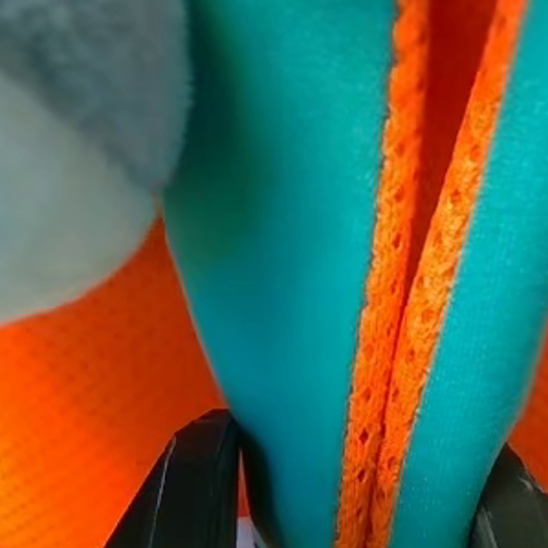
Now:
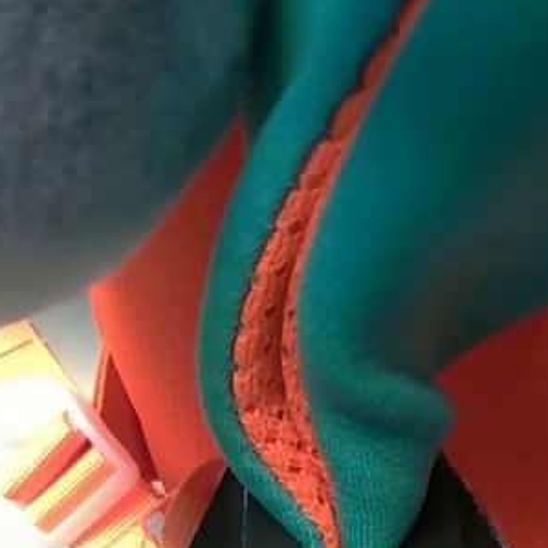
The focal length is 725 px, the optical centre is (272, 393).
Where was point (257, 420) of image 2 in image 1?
moved
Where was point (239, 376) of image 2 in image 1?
moved
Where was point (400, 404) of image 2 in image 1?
moved
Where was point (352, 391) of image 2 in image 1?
moved
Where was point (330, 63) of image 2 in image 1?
out of view
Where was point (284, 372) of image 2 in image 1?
moved
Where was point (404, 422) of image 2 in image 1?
moved
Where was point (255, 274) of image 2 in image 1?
moved
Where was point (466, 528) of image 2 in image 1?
on the gripper
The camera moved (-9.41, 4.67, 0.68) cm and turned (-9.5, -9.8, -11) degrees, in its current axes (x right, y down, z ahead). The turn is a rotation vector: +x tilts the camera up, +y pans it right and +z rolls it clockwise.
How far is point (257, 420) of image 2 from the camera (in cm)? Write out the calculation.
In image 1: it moved, so can't triangulate
Estimated depth ≈ 8.6 cm
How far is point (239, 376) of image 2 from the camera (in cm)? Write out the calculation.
In image 1: it moved, so can't triangulate
Estimated depth ≈ 8.4 cm
